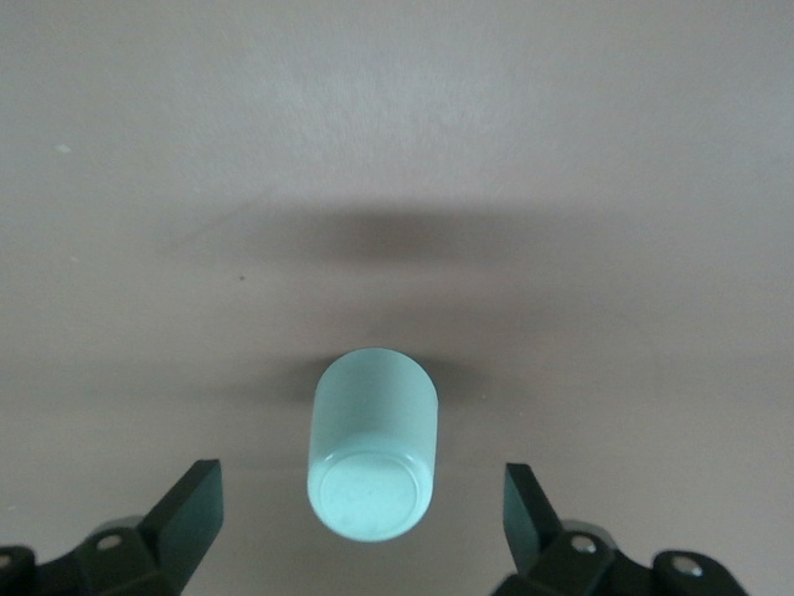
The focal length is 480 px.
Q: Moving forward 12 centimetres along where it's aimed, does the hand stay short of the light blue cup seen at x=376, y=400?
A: no
